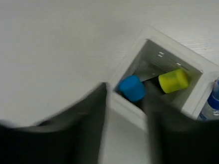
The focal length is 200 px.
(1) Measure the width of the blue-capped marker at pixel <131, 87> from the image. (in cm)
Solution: 3 cm
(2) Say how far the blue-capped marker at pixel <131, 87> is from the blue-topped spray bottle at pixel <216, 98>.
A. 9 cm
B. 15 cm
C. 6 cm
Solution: A
